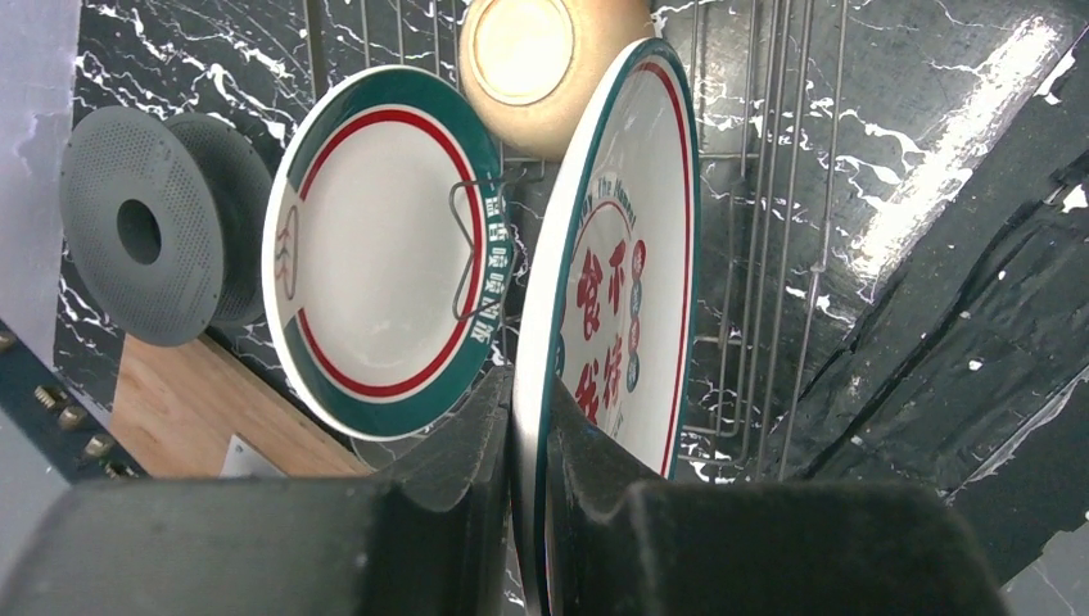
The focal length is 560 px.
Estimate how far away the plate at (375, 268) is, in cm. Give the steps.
Actual size: about 19.0 cm
Edge pixels: (350, 435), (423, 71)
Size in pixels = sqrt((423 - 350)^2 + (435 - 71)^2) = 371 px
Depth = focal length * actual size / size in pixels = 560 * 19.0 / 371 = 28.7 cm
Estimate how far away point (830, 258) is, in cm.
32.7
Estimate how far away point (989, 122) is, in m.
0.28
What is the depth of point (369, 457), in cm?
50.8
